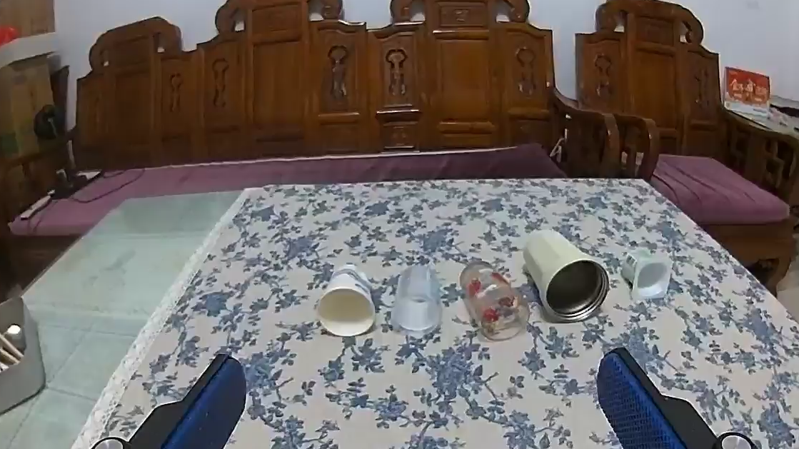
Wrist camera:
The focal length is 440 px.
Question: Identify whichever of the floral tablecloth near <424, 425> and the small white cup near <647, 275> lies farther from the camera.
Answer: The small white cup

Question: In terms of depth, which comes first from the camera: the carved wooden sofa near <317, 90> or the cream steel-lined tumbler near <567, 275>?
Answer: The cream steel-lined tumbler

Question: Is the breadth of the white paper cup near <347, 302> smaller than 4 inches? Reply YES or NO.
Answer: YES

